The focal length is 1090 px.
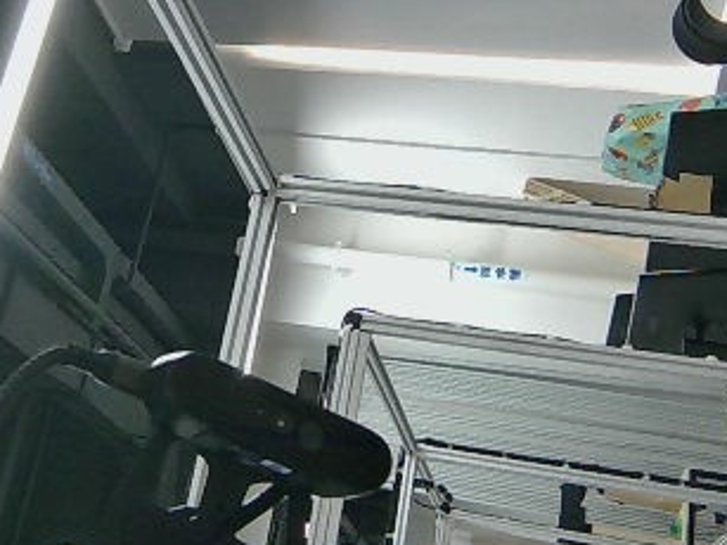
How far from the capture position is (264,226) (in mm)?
1538

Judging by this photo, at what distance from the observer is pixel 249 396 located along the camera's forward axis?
1.264ft

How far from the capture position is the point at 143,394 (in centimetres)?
38.1

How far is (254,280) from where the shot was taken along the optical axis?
1.572 meters

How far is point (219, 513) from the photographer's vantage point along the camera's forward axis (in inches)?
15.89

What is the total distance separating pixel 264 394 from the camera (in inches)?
15.32

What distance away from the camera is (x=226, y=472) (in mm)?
400

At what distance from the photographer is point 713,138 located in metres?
2.143

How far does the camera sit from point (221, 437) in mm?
381
